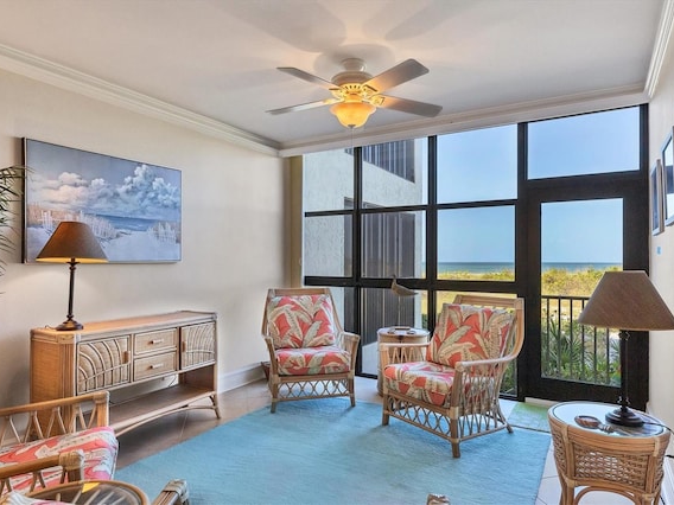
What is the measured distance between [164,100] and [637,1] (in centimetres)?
335

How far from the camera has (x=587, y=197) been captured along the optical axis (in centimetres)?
356

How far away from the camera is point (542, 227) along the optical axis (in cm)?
376

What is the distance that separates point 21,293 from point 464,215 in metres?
3.62

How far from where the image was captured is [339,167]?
16.2 ft

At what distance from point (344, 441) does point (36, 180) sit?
2.75m

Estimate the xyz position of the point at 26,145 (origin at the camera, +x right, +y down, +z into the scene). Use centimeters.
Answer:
(-203, -70, 285)

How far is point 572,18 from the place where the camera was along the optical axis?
235 cm

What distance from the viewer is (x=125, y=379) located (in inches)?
114

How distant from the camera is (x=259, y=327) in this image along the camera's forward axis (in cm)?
477

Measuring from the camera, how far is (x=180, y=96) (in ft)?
11.7

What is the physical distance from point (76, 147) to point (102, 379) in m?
1.67

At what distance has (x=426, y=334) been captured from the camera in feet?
12.7

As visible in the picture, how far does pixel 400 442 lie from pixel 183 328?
1.82m

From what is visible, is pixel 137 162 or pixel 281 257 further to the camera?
pixel 281 257

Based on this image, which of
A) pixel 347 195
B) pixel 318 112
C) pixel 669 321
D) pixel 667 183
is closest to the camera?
pixel 669 321

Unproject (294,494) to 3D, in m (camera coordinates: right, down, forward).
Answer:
(-0.23, 1.33, 2.35)

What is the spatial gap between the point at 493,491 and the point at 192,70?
3.31m

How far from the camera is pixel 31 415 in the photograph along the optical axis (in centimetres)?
222

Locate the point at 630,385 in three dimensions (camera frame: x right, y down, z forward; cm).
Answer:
(235, 107, 336)

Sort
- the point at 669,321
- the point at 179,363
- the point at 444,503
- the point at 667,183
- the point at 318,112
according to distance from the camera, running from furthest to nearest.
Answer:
the point at 318,112 → the point at 179,363 → the point at 667,183 → the point at 669,321 → the point at 444,503

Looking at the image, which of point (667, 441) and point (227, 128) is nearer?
point (667, 441)

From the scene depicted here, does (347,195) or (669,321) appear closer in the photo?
(669,321)
